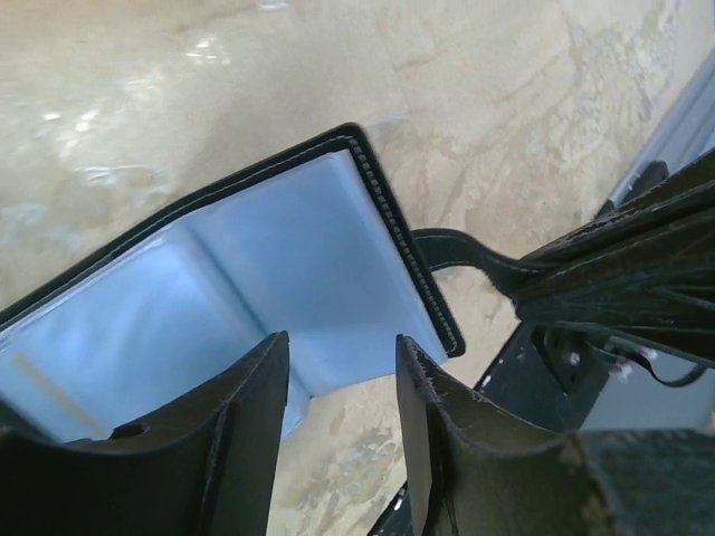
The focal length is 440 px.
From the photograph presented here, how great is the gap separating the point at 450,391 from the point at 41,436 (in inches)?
5.06

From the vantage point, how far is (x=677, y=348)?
11.9cm

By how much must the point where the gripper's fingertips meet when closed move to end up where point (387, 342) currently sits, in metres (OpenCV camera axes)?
(0.017, 0.002, 0.017)

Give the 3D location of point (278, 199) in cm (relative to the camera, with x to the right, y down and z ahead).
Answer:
(-2.8, -2.3, 13.9)

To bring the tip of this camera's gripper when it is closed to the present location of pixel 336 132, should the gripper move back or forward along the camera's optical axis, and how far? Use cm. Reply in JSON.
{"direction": "back", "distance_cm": 2.0}

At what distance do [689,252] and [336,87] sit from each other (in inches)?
5.65

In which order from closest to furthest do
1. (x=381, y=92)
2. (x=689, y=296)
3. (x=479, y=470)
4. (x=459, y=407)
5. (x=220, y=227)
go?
1. (x=479, y=470)
2. (x=459, y=407)
3. (x=689, y=296)
4. (x=220, y=227)
5. (x=381, y=92)

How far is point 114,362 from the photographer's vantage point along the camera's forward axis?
0.140 meters

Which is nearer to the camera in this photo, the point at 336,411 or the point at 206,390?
the point at 206,390

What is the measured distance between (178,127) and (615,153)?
0.314m

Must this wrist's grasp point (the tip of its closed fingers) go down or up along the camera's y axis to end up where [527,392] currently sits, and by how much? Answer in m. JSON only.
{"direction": "down", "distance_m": 0.058}

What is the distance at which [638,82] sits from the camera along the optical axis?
0.336 metres

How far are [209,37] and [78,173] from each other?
65mm

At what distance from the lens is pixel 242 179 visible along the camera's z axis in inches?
5.52

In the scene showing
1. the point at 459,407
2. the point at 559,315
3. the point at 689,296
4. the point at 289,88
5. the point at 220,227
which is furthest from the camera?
the point at 289,88

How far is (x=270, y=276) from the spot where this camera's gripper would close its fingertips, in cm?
3.6

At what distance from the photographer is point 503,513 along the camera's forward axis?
1.95 inches

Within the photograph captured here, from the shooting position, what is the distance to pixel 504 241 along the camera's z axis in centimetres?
26.7

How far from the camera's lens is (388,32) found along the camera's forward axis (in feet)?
0.643

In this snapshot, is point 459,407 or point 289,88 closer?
point 459,407

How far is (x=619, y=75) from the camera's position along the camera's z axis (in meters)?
0.317

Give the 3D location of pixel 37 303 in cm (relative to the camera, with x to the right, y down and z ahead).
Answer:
(-10.0, 1.0, 13.1)

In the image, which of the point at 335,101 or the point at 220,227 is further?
the point at 335,101

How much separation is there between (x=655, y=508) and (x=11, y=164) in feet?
0.541

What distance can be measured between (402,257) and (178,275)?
0.076 m

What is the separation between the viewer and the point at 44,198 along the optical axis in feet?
0.435

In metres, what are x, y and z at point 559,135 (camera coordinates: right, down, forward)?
(0.128, -0.089, 0.284)
